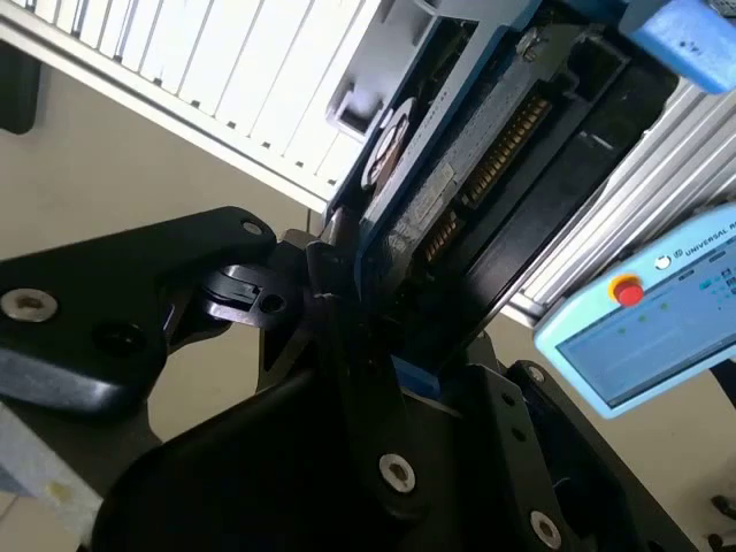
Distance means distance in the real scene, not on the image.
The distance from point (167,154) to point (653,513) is 141.6 cm.
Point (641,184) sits 50.6 cm from the camera.
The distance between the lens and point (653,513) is 8.5 cm.
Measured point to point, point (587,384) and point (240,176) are 108.2 cm apart.
